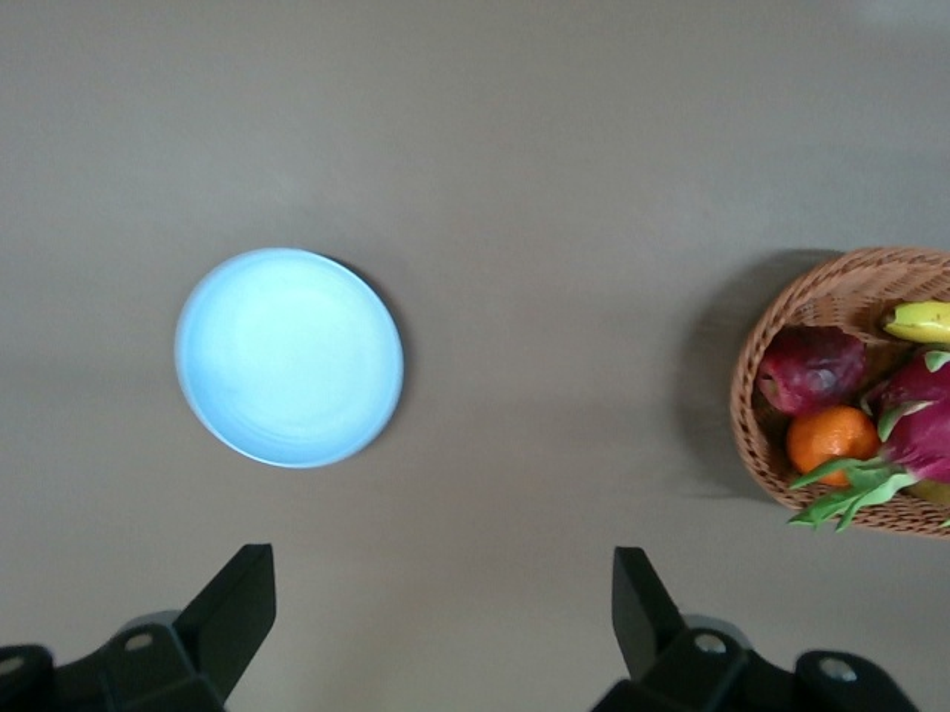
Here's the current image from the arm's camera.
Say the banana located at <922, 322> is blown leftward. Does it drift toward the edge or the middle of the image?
The middle

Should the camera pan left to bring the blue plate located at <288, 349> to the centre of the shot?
Yes

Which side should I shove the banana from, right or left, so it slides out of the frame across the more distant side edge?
Right

